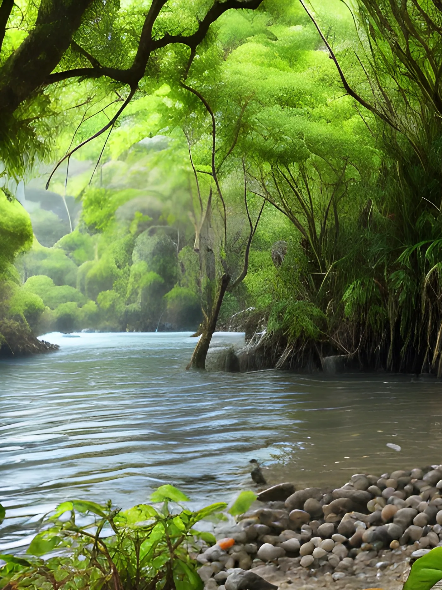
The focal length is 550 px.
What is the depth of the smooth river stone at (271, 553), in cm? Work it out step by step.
Endpoints: (257, 552), (285, 552)
True size ~ 9.1 cm
Size in the image = 285 - 257 = 28 px
Depth = focal length * true size / size in the image = 550 * 9.1 / 28 = 178.8 cm
